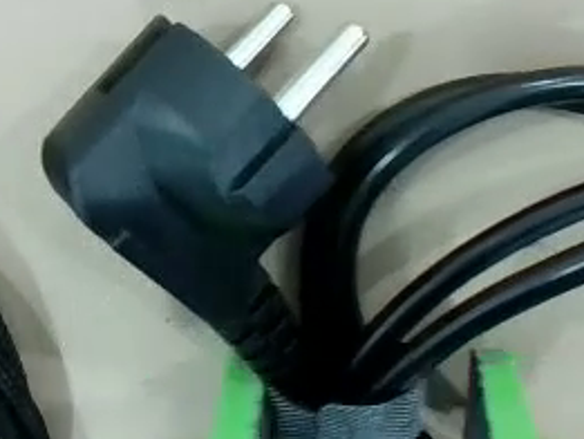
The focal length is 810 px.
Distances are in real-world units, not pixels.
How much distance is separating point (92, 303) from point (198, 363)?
2.3cm

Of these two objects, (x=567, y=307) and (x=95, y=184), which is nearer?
(x=95, y=184)

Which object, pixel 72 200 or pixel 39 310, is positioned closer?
pixel 72 200

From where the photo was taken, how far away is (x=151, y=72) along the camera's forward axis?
10.9cm

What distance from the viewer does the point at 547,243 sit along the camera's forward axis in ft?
0.469

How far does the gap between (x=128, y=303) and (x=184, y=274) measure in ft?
0.120

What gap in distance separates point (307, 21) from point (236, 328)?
5.1 centimetres

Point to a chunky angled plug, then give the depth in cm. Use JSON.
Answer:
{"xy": [173, 171], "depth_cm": 11.1}

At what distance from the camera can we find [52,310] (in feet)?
0.497

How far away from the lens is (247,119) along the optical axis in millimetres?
111

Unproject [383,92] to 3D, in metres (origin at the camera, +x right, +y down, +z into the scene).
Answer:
(0.016, -0.021, 0.136)

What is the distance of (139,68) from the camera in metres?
0.111

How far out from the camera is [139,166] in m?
0.111

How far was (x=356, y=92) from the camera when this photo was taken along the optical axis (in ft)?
0.447

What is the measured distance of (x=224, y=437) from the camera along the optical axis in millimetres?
123

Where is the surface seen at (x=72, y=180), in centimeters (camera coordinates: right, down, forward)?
(-3.1, -0.5, 11.1)

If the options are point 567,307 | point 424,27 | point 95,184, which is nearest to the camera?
point 95,184

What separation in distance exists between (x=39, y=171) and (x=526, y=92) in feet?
0.281
